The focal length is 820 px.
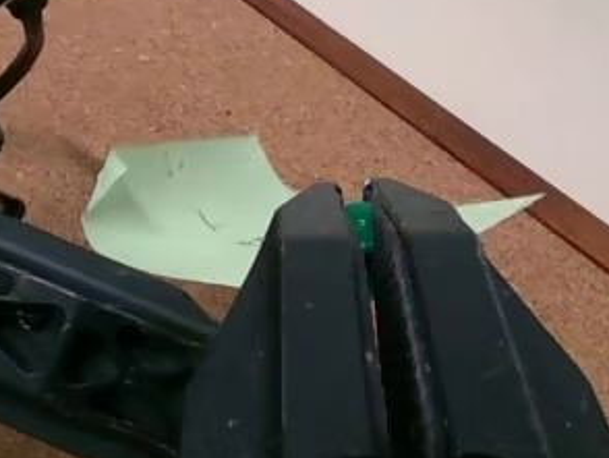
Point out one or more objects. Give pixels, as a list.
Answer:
- green pushpin (359, 220)

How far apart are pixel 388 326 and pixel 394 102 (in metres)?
0.246

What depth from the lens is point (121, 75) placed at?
29.8cm

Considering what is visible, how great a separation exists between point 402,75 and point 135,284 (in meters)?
0.248

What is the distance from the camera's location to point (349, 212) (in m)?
0.088

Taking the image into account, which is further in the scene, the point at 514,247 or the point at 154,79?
the point at 154,79

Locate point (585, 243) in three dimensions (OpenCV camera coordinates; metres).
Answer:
(0.093, 0.004, 0.275)

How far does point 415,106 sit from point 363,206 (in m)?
0.230

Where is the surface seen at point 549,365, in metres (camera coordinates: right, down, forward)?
(0.020, 0.011, 0.070)

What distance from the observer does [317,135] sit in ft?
0.960

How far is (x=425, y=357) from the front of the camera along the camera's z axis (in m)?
0.068

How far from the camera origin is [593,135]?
34.0 centimetres

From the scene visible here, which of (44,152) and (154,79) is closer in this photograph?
(44,152)

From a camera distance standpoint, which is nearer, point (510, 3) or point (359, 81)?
point (359, 81)

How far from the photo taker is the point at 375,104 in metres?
0.312

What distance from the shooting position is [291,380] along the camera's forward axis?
0.064 m

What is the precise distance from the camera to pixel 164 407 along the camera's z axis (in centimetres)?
11.8

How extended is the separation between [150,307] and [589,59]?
12.77 inches
